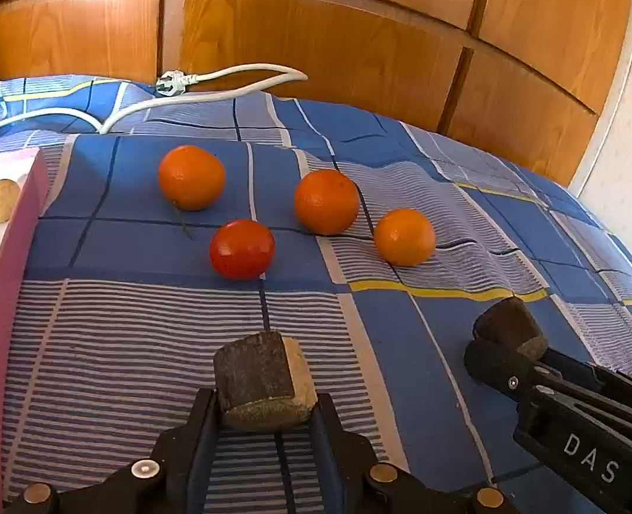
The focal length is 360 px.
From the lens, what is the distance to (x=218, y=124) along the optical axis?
31.0 centimetres

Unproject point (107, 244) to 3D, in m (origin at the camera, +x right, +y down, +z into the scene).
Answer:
(-0.106, -0.009, 0.164)

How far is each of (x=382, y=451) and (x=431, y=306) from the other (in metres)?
0.092

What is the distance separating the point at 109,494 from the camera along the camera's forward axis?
5.4 cm

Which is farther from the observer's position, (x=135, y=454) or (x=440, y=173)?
(x=440, y=173)

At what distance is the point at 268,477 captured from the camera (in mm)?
97

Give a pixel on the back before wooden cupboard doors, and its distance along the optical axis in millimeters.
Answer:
(325, 16), 368 millimeters

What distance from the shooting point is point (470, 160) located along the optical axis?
42.9 centimetres

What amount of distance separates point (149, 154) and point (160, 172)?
51 millimetres

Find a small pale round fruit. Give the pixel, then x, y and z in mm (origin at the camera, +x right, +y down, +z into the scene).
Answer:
(0, 201), at (-170, -39, 141)

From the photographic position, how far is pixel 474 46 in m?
0.423

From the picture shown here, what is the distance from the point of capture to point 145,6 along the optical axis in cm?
30.6

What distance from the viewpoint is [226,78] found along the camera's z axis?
0.370 metres

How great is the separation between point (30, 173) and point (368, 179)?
0.240 meters

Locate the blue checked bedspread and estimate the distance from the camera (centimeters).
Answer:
(149,345), 12.5 centimeters

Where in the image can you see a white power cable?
(227, 96)

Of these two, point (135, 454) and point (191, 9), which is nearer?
point (135, 454)

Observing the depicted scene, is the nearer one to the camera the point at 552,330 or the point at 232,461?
the point at 232,461

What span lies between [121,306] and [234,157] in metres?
0.149

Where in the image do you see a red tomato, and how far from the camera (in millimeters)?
(241, 249), 157 millimeters

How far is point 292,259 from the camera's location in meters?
0.191

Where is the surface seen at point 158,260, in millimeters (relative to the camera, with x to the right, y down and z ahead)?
(-76, 1, 165)
